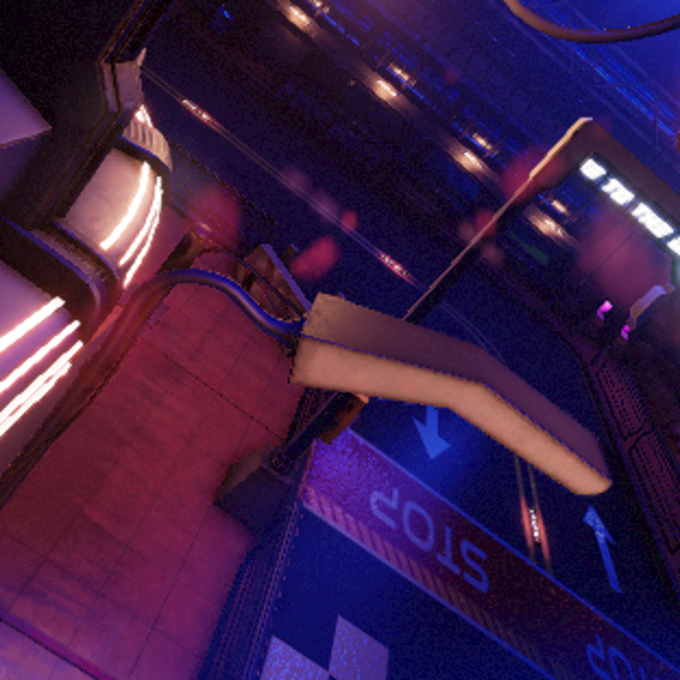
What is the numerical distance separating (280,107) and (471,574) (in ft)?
66.0

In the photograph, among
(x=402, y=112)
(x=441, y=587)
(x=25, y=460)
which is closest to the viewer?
(x=25, y=460)

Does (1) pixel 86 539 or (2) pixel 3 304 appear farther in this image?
(1) pixel 86 539

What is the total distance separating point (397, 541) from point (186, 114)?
46.8ft

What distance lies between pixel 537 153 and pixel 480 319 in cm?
1022

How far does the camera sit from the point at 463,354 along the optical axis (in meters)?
2.83

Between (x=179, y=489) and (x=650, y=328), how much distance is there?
21.9ft

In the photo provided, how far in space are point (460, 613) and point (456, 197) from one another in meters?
23.2

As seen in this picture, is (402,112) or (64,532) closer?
(64,532)

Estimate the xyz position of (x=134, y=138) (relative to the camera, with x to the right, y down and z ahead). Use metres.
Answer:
(-1.60, -1.61, 5.47)

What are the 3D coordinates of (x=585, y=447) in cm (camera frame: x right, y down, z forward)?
(101, 42, 286)

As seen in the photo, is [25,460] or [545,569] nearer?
[25,460]

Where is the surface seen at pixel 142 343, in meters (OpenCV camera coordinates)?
(-3.15, -0.06, 11.93)

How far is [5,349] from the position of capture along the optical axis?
3.38m

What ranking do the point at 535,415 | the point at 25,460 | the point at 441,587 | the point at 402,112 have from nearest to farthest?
1. the point at 535,415
2. the point at 25,460
3. the point at 441,587
4. the point at 402,112

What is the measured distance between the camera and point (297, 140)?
26383 millimetres

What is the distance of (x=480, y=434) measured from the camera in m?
18.1

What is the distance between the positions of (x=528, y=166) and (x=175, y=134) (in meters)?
17.9

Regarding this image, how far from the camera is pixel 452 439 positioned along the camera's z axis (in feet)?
55.6

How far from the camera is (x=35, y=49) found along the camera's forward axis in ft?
10.6

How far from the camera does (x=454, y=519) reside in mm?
14542

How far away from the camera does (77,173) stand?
3.59 m

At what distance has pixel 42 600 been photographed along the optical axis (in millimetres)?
8112
